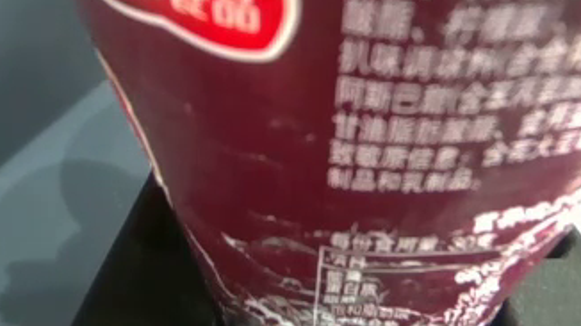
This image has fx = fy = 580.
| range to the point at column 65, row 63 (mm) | 286 |
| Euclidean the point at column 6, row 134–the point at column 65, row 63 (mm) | 47 |
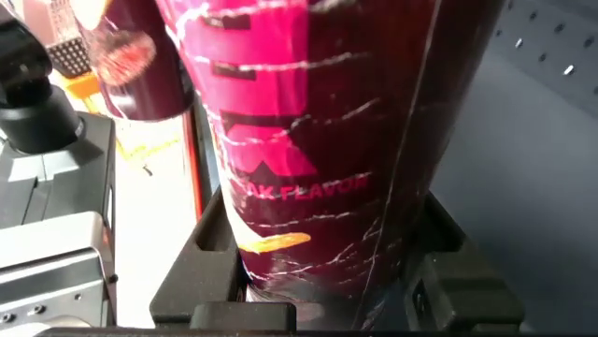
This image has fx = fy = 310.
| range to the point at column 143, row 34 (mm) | 183 |
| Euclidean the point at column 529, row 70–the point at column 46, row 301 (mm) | 526 |
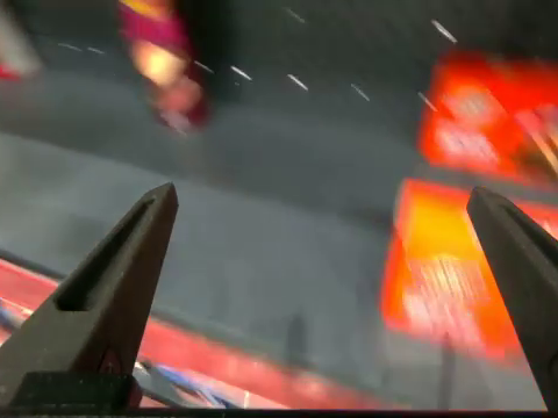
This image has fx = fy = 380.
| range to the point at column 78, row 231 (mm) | 364 |
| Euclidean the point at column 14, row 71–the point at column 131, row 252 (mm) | 621 |
